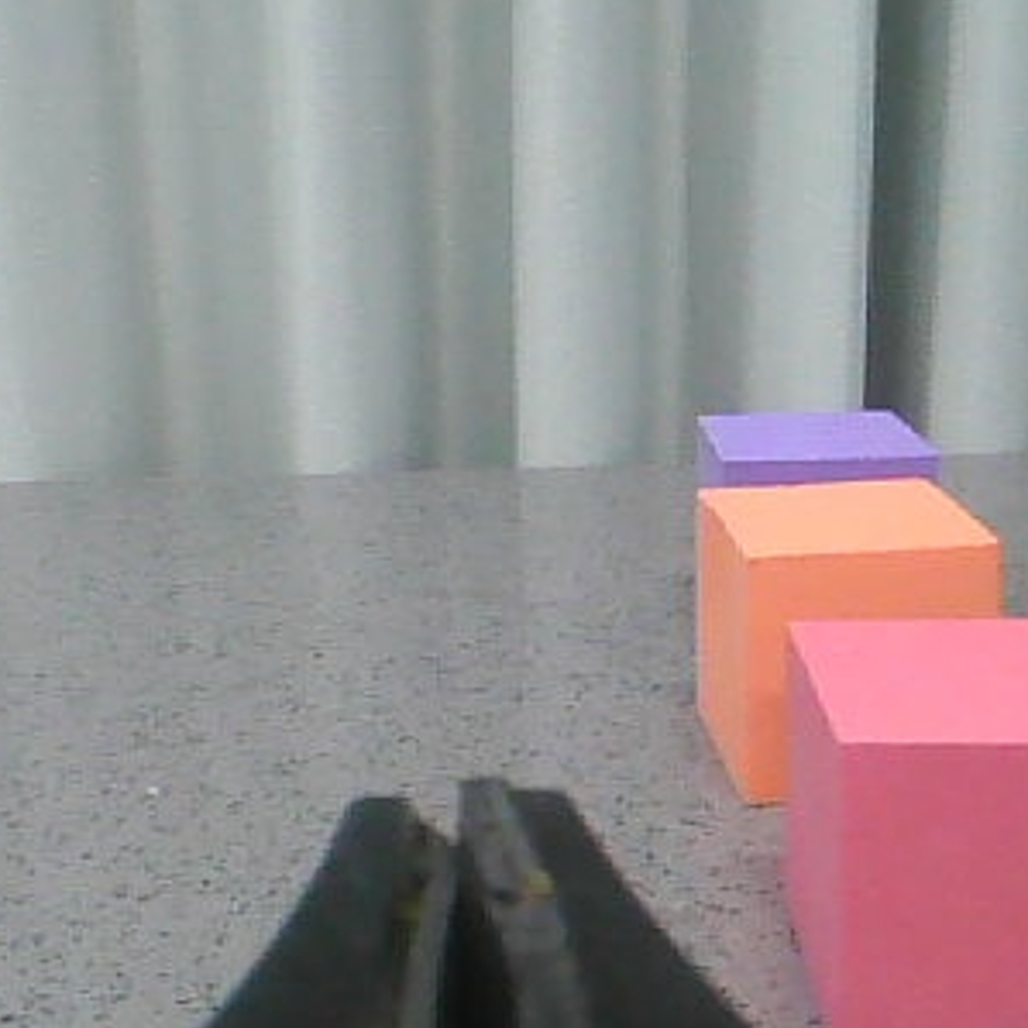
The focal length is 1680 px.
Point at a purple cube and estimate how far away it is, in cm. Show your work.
Pixel: (833, 445)
Edges: (702, 451), (929, 445)
Size in the image = √((929 - 702)² + (451 - 445)²) = 227 px
Real size ≈ 6.4 cm
Depth = focal length · real size / size in the image = 1680 · 6.4 / 227 = 47.4 cm
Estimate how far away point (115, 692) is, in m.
0.484
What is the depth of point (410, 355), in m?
0.727
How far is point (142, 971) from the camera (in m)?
0.336
